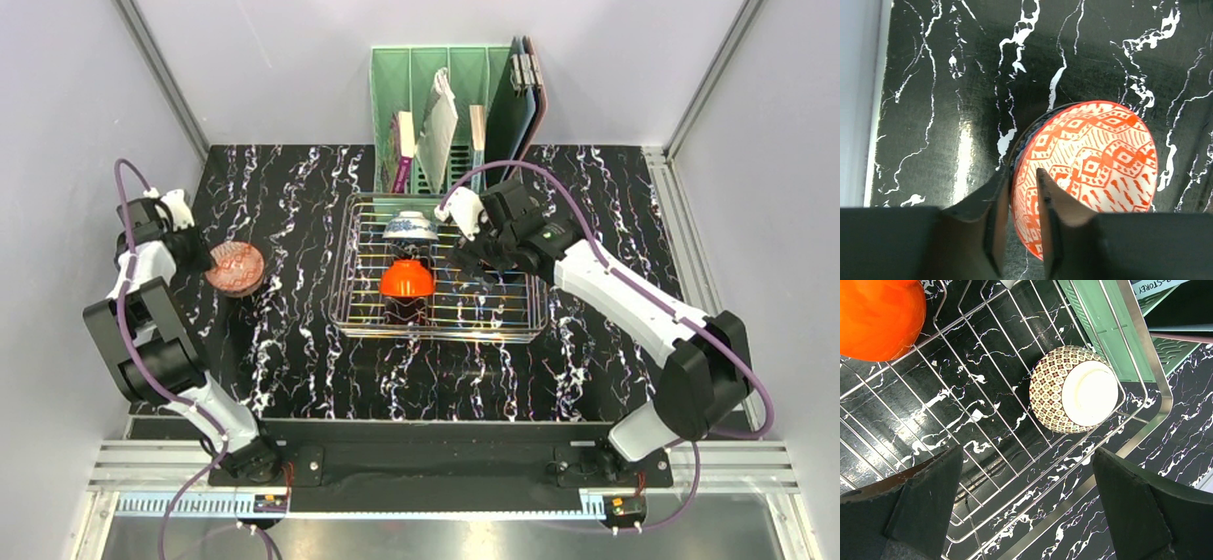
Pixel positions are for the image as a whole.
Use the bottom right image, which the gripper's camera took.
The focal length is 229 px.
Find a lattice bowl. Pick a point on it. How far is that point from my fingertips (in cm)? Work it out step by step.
Where the fingertips would meet: pixel (1026, 452), depth ≈ 14.9 cm
Lattice bowl: pixel (1073, 391), depth ≈ 24.2 cm
Forward = object depth - fingertip depth = 24.2 - 14.9 = 9.3 cm
Right of the fingertips ≈ 5.0 cm
Down from the fingertips ≈ -5.2 cm
Total distance = √(forward² + right² + down²) = √(9.3² + 5.0² + (-5.2)²) = 11.8 cm
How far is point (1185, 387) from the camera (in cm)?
42.4
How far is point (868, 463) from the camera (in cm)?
25.9
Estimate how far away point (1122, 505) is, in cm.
10.2
